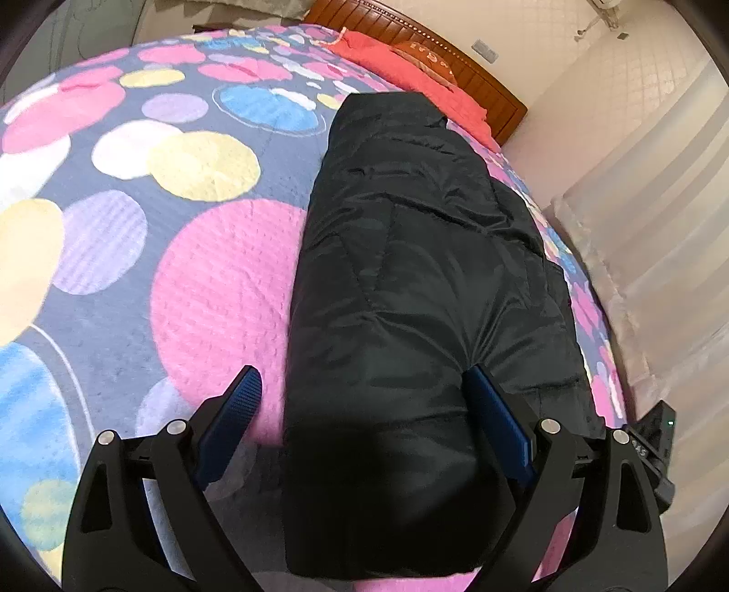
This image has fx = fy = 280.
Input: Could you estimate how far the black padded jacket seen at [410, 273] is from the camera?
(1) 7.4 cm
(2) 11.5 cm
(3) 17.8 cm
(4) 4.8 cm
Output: 2
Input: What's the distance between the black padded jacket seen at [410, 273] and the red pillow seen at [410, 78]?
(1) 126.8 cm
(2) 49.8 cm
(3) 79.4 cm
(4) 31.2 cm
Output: 1
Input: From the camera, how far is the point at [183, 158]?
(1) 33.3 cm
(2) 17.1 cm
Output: 2
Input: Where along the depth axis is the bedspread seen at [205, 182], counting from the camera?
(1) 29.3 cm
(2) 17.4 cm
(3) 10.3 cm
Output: 2
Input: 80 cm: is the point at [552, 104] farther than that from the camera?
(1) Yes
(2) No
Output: 1
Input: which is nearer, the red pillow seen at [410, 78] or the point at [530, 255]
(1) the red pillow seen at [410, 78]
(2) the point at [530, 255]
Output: 2
